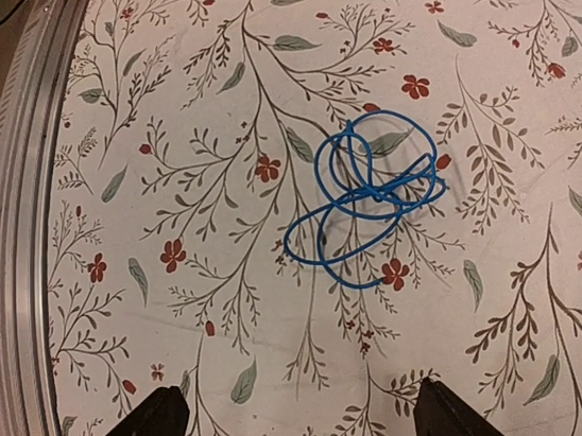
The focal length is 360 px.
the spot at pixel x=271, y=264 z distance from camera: 18 cm
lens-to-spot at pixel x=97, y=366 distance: 20 cm
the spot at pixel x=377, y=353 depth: 16 cm
